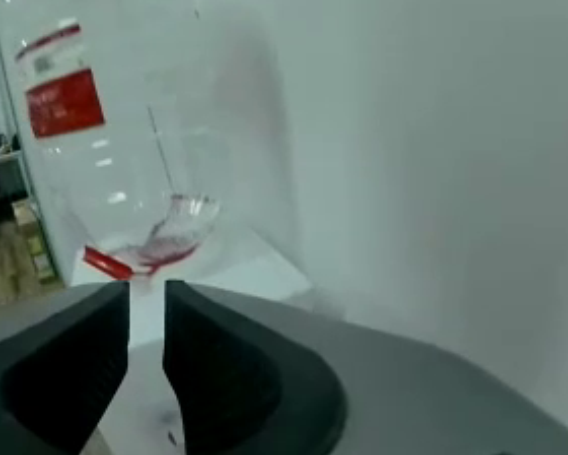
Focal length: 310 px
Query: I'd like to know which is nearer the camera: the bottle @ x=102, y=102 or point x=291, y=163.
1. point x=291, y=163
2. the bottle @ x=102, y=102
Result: 2. the bottle @ x=102, y=102
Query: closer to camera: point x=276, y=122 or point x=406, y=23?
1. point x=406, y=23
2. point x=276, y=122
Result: 1. point x=406, y=23
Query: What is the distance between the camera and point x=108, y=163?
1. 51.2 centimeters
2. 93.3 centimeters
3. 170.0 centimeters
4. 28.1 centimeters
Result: 4. 28.1 centimeters
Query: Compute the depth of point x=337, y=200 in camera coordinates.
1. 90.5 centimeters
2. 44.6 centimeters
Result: 2. 44.6 centimeters
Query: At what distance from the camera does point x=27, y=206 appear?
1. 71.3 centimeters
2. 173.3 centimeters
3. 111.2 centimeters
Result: 2. 173.3 centimeters
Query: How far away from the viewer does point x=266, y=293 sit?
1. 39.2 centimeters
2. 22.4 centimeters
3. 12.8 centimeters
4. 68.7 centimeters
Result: 1. 39.2 centimeters
